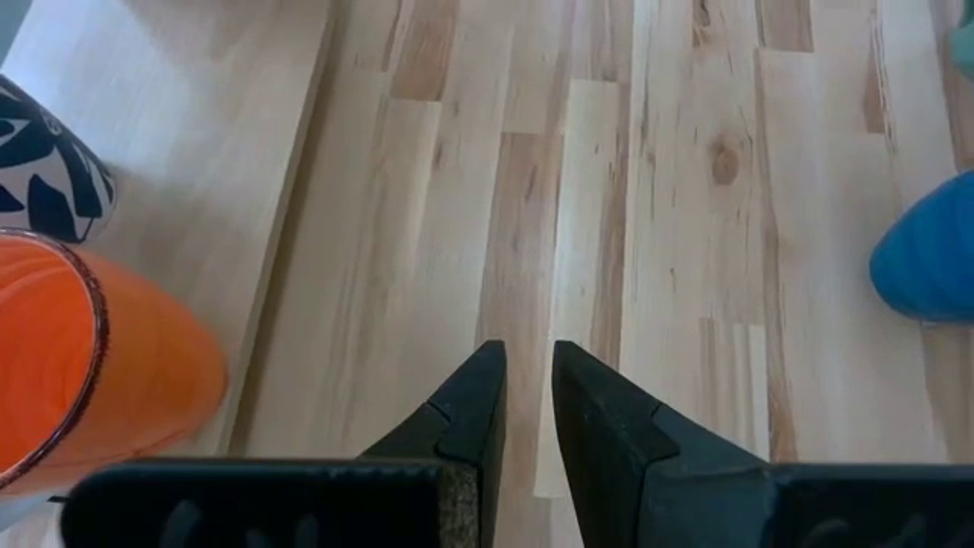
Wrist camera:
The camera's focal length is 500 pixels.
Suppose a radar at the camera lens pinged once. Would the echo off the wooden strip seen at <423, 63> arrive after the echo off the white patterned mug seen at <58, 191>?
yes
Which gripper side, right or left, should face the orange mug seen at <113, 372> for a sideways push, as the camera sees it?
left
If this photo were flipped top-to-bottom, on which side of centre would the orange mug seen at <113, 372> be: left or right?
left
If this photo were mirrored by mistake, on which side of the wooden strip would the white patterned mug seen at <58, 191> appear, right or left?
right
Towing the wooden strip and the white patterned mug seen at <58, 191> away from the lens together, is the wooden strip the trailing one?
no
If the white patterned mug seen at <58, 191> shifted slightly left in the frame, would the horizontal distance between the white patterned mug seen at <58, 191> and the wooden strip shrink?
no
